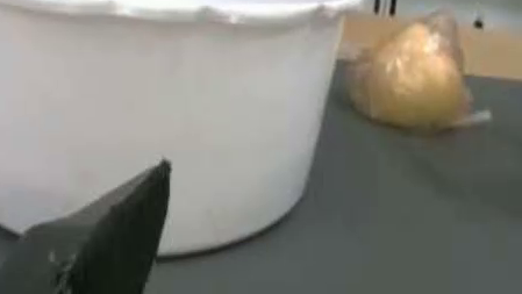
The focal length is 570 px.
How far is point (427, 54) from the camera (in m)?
0.439
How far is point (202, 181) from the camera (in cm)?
27.7
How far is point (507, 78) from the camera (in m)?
0.660
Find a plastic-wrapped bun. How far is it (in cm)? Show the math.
Pixel: (405, 81)
Opposite edges: (349, 90), (461, 65)
Span in pixels = sqrt((461 - 349)^2 + (90 - 65)^2) = 115 px
Actual span: about 9.0 cm
Distance from the camera = focal length * actual span / span in pixels = 570 * 9.0 / 115 = 44.6 cm
